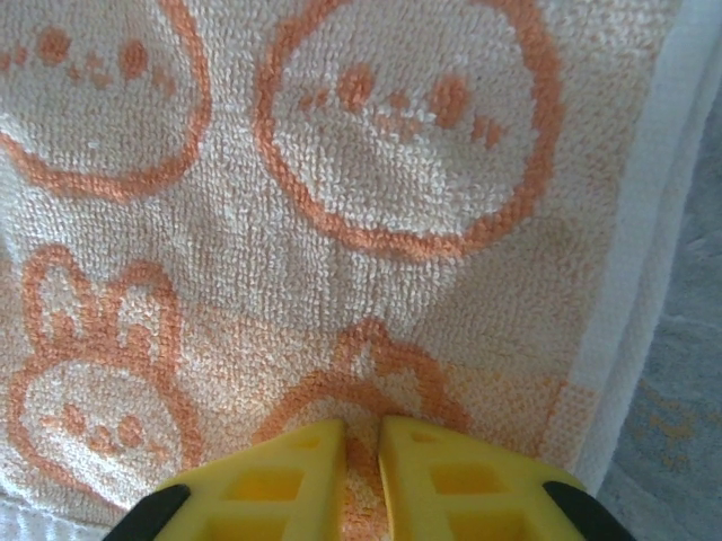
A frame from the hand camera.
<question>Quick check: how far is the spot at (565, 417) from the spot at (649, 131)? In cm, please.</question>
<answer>Around 5.2 cm, point to point.</answer>
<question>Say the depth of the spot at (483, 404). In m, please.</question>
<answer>Estimated at 0.083 m.</answer>
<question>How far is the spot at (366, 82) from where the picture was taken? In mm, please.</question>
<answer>About 73 mm from the camera.</answer>
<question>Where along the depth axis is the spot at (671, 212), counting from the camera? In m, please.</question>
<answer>Its depth is about 0.072 m.</answer>
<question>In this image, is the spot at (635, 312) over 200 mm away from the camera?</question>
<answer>nope</answer>
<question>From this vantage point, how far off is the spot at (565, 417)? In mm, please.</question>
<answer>It's about 82 mm away.</answer>
